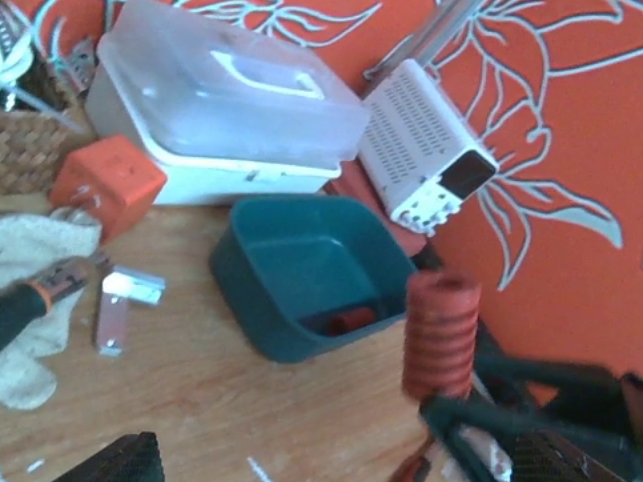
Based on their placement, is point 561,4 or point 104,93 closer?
point 104,93

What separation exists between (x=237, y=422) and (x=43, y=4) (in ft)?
1.389

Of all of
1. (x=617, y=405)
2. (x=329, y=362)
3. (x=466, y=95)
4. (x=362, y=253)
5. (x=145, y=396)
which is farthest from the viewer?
(x=466, y=95)

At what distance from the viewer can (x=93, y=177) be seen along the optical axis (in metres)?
0.409

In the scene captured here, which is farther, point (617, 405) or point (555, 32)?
point (555, 32)

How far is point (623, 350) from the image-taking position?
641mm

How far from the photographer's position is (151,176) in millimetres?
443

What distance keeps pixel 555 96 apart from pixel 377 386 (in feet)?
1.495

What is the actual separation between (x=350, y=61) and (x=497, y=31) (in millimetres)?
211

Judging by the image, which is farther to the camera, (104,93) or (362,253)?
(362,253)

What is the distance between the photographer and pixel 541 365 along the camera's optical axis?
22.7 centimetres

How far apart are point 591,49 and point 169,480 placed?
0.683 m

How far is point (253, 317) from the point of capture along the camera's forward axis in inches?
17.97

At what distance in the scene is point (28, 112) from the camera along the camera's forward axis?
1.168 ft

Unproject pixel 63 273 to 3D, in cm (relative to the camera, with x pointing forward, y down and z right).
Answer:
(36.8, 2.3, -18.2)

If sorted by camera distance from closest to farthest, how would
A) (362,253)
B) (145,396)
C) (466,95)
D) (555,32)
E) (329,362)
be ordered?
(145,396) < (329,362) < (362,253) < (555,32) < (466,95)

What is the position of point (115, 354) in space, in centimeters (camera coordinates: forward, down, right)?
(38.1, 8.4, -15.3)

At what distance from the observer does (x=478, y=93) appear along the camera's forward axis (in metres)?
0.765

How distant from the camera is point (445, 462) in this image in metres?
0.528

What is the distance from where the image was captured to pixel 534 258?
715 mm

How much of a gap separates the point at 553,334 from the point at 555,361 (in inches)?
20.43

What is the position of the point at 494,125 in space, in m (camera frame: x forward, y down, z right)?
(0.751, -0.165, 0.249)

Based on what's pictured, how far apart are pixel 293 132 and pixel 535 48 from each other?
1.293 ft
